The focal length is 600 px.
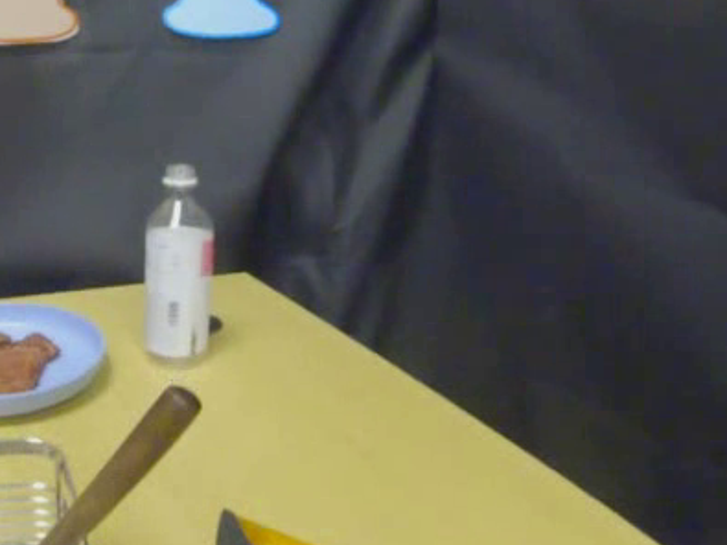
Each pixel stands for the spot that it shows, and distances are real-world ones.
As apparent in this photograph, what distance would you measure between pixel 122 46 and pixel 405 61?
0.47 metres

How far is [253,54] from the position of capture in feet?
2.68

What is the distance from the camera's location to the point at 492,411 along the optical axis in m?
1.00

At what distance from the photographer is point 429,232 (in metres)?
1.06

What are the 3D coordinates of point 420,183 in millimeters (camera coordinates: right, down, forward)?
(106, -170, 1037)

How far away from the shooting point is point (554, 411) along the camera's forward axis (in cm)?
93.0

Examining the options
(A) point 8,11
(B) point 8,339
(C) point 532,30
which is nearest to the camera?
(B) point 8,339

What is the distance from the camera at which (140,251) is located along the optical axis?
767mm

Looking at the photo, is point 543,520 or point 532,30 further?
point 532,30

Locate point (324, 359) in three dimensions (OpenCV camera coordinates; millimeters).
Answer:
(-37, 98, 602)

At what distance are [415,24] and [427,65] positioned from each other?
0.08 m

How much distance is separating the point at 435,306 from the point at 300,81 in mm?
482

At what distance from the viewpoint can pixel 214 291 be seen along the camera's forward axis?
0.78 m

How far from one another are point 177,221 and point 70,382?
0.592 ft

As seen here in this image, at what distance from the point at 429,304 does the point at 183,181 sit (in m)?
0.66

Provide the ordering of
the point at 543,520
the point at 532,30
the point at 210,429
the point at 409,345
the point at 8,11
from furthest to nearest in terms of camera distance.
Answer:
1. the point at 409,345
2. the point at 532,30
3. the point at 8,11
4. the point at 210,429
5. the point at 543,520

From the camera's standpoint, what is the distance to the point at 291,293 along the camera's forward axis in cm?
92.5

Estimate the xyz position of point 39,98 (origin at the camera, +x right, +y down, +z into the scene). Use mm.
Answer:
(-387, -264, 655)

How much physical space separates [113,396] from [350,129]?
645mm

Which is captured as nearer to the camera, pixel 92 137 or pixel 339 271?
pixel 92 137

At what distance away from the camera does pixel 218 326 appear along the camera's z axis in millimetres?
642

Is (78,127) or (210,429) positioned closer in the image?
(210,429)

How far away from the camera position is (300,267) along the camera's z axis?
3.041 ft
